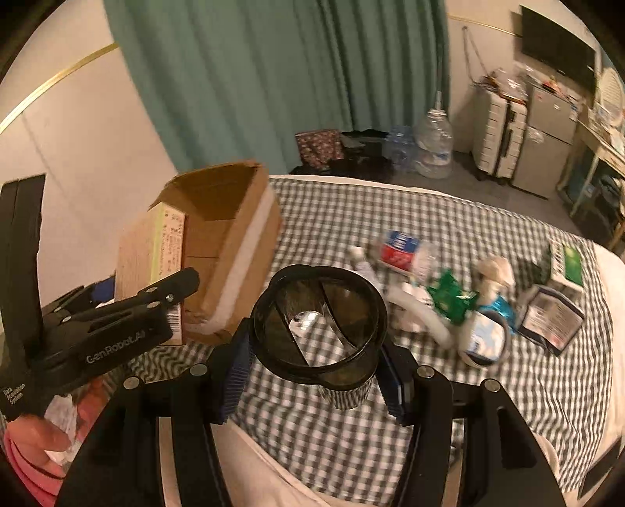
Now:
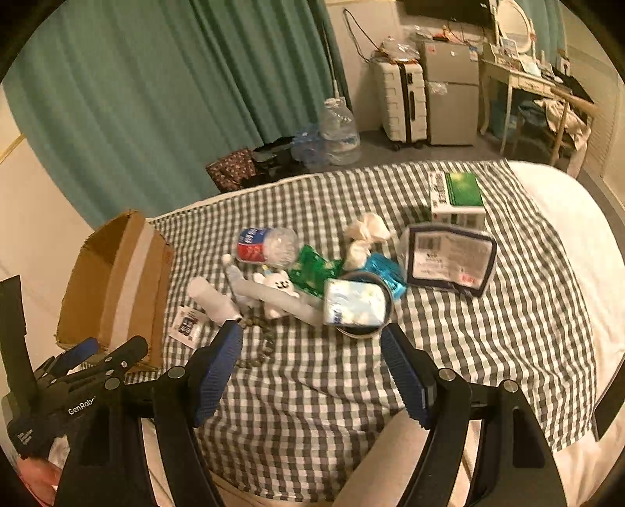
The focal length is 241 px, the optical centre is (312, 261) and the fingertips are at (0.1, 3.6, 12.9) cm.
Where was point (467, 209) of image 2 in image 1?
[574, 285]
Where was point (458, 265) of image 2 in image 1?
[553, 327]
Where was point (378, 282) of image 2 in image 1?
[502, 324]
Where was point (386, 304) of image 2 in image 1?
[503, 344]
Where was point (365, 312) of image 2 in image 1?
[490, 347]
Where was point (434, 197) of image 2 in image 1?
[554, 266]
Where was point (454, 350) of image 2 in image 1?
[531, 394]
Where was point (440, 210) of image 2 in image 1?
[558, 279]
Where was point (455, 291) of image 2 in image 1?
[543, 347]
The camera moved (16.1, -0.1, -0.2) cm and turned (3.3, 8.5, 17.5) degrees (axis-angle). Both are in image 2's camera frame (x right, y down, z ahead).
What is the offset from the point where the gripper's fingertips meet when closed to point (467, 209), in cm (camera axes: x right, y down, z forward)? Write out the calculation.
Same point in image 1: (574, 285)
Lens distortion: too large to triangulate
Estimated depth ≈ 25.2 cm
Right of the camera ≈ 19.5 cm
Down from the camera ≈ -6.6 cm
Offset = (right, down, depth) − fingertips = (19.5, -6.6, 25.2) − (0.1, 3.6, 12.9) = (19.4, -10.2, 12.3) cm
Would closing now pinch that exact spot? no
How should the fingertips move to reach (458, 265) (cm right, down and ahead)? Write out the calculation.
Same point in image 1: (553, 327)
Lens distortion: too large to triangulate
Estimated depth ≈ 26.1 cm
Right of the camera ≈ 18.1 cm
Down from the camera ≈ 0.5 cm
Offset = (right, down, depth) − fingertips = (18.1, 0.5, 26.1) − (0.1, 3.6, 12.9) = (18.0, -3.1, 13.2) cm
Would closing now pinch that exact spot? no
